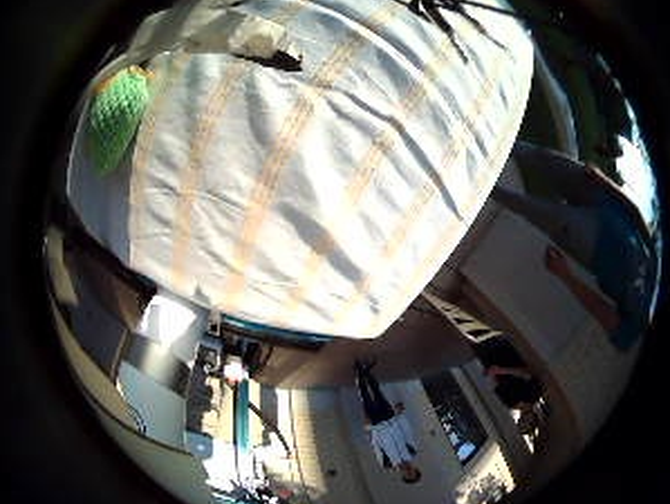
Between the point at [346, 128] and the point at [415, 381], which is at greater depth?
The point at [415, 381].
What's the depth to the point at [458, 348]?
273.2 centimeters.
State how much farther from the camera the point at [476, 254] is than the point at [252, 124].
111.9 centimeters.
